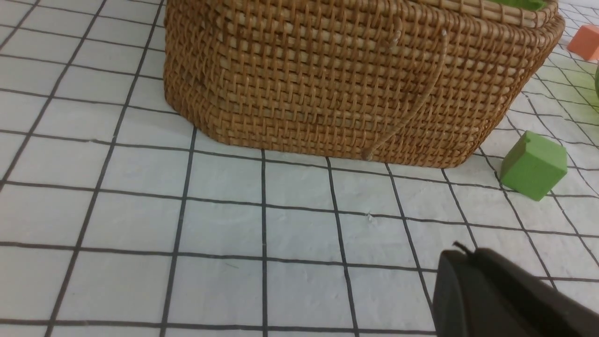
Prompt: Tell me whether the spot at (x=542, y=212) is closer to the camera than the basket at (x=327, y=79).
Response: No.

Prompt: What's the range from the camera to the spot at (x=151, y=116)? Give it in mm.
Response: 302 mm.

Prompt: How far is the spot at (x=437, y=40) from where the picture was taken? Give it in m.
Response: 0.248 m.

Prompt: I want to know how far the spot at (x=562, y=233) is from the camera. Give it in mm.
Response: 321 mm.

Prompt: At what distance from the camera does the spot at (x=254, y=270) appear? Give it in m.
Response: 0.233 m.

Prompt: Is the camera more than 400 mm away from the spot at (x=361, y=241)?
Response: No.

